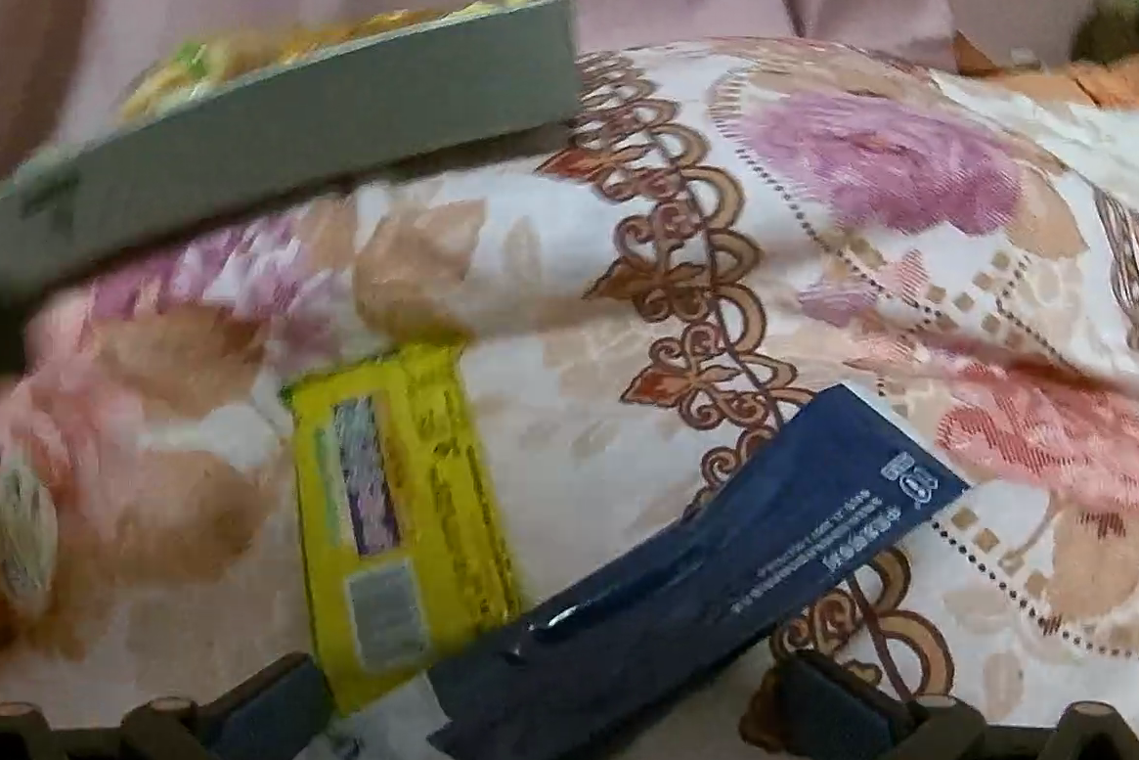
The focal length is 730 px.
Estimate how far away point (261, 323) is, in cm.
19.7
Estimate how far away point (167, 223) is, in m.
0.185
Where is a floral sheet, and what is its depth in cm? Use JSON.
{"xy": [886, 279], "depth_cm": 19.0}
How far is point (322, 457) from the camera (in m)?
0.187
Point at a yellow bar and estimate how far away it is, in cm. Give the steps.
Location: (402, 523)
Opposite edges: (301, 547), (492, 502)
Apparent size = √((492 - 301)² + (547 - 502)²) = 196 px
Physical size ≈ 4.9 cm
Depth = focal length · physical size / apparent size = 730 · 4.9 / 196 = 18.3 cm
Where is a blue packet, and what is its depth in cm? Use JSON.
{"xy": [700, 562], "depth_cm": 15.0}
